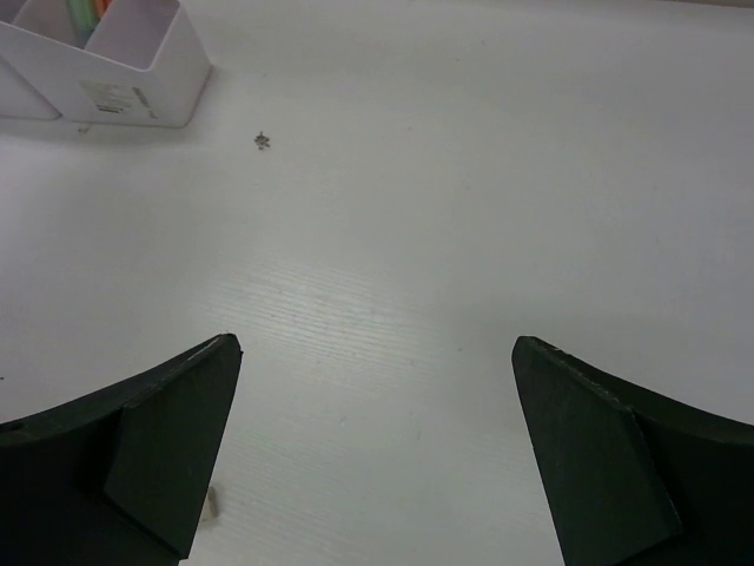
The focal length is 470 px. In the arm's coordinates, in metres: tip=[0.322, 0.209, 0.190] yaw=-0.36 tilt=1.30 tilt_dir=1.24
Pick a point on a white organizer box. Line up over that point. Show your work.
White organizer box: at (139, 71)
Spot straight below the gripper: (406, 428)
Offset right in the image ~ -0.215 m
Offset up in the image ~ 0.285 m
Image right, in the arm's axes = (cos(yaw), sin(yaw)) = (cos(-0.36), sin(-0.36)) = (0.936, -0.352)
Image up, in the arm's axes = (-sin(yaw), cos(yaw)) = (0.352, 0.936)
Move = offset right * image right + offset up * image up = -0.215 * (0.936, -0.352) + 0.285 * (0.352, 0.936) = (-0.101, 0.342) m
Target = tip + move = (0.322, 0.209) + (-0.101, 0.342) = (0.221, 0.551) m
Length of the move = sqrt((-0.101)**2 + 0.342**2) = 0.357 m
Already lined up (within 0.02 m)? 0.357 >= 0.02, so no
